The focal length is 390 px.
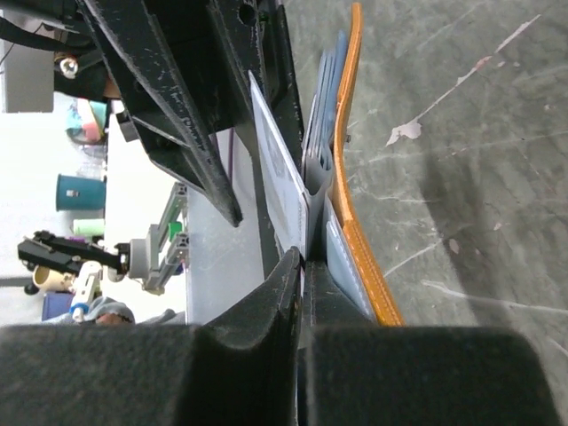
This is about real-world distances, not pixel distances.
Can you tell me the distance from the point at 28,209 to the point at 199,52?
9.363 ft

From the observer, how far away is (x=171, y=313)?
3.854 ft

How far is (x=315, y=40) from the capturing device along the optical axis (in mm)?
366

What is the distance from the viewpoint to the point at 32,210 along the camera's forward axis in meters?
2.585

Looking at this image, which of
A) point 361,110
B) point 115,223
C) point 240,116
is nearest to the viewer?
point 240,116

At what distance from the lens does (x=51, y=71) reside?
97.9 centimetres

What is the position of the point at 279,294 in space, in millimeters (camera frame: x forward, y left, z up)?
(98, 1, -20)

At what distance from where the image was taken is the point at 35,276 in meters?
2.352

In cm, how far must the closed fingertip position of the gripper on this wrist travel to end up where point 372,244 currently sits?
13.3

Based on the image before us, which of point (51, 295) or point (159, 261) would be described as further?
point (51, 295)

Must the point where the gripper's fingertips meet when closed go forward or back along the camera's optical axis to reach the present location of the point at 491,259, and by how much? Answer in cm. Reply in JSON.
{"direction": "forward", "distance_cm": 3.4}

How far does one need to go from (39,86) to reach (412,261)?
40.56 inches

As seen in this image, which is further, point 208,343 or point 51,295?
point 51,295

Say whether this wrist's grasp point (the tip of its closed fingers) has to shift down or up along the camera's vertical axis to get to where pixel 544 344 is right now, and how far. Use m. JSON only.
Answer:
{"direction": "down", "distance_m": 0.040}

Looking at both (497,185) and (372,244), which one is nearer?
(497,185)

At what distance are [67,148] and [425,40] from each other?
3.079 metres

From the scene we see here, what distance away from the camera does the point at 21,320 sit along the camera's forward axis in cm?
237.4

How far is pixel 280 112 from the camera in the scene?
423 mm

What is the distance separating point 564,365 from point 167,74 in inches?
7.95

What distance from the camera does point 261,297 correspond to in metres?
0.097

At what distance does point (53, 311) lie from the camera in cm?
228.6

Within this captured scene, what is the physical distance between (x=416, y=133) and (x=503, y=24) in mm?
74

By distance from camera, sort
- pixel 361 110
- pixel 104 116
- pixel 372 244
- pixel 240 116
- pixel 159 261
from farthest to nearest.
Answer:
pixel 104 116 > pixel 159 261 > pixel 361 110 > pixel 372 244 > pixel 240 116

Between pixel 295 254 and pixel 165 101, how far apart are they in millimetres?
81

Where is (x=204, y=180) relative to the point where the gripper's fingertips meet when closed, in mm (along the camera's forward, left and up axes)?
(21, 42, 32)

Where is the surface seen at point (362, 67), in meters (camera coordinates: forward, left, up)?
(0.292, -0.061, 0.113)

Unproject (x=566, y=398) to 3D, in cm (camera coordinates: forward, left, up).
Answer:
(14.8, -11.7, -7.7)
